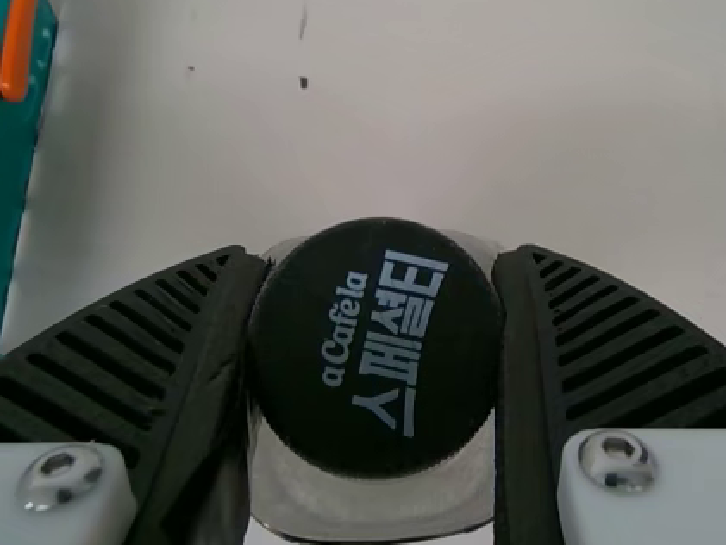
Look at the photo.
Where along the depth axis is the point at (669, 150), counting from the camera? Use centimeters. 34.1
Now find how far the point at (669, 150) is from the point at (552, 419). Use centimeters. 30.9
Give me the range from the camera to the point at (249, 228). Use centimeters. 33.2
Measure the straight-line distance from the point at (526, 364) to the point at (249, 228). Use centimeters. 25.5
What depth does the camera see the point at (514, 157) at? Use centimeters. 34.0
How far into the scene is the point at (552, 419), counting from the camera? Use centimeters. 8.0
